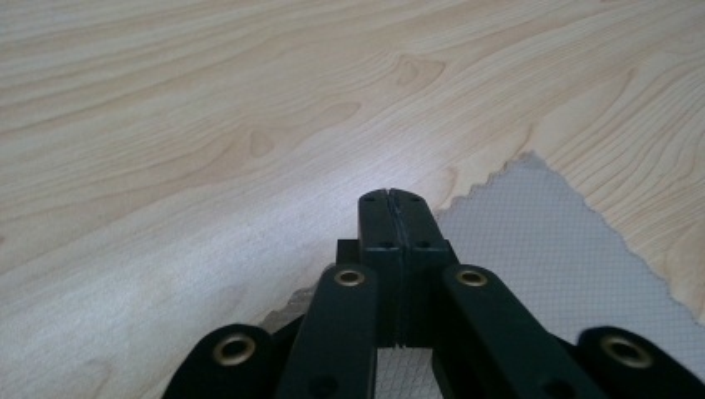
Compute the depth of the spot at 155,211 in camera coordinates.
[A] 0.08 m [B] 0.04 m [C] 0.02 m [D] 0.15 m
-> [D]
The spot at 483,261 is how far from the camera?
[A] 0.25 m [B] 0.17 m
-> [B]
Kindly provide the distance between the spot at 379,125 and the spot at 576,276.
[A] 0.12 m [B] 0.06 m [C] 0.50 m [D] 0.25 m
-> [A]
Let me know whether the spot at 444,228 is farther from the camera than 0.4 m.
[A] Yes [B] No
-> [B]
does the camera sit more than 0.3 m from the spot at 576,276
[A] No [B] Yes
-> [A]
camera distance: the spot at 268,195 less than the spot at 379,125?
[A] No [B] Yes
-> [B]
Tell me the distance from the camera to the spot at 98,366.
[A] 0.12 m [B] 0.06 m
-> [A]
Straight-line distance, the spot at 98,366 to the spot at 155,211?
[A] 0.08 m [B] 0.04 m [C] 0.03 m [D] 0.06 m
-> [D]
